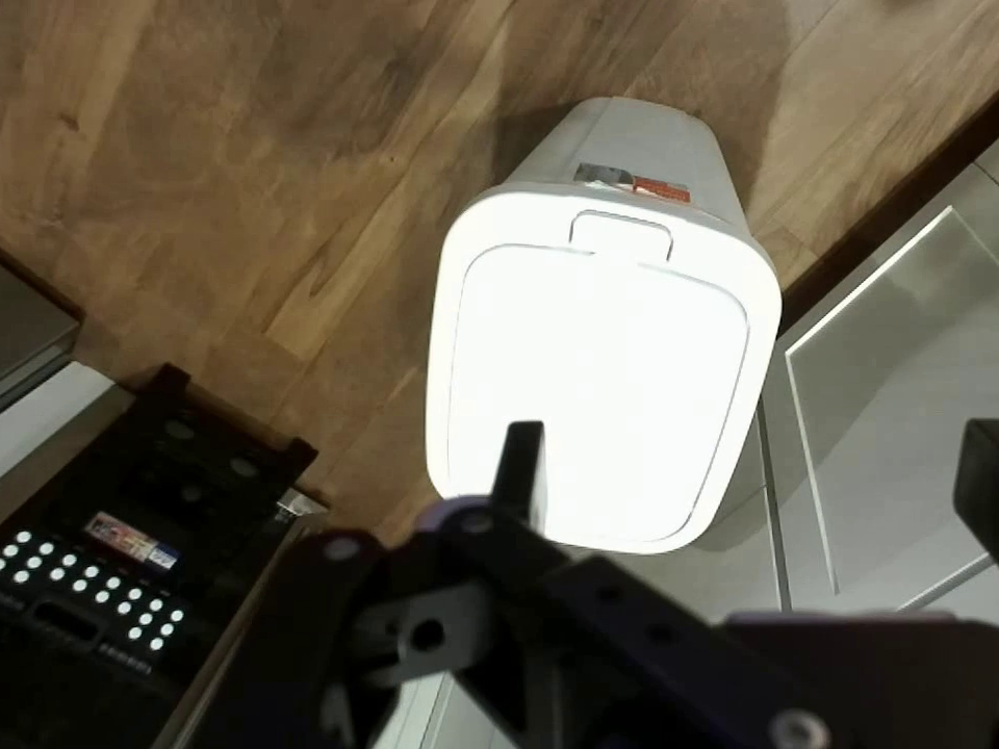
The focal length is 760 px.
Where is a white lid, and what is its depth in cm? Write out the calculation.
Location: (598, 385)
Opposite edges: (431, 340), (755, 396)
Size in the image = √((755 − 431)² + (396 − 340)²) = 329 px
True size ≈ 31.2 cm
Distance = focal length × true size / size in the image = 760 × 31.2 / 329 = 72.1 cm
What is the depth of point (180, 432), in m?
1.470
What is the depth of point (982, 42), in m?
1.073
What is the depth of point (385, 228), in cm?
130.7
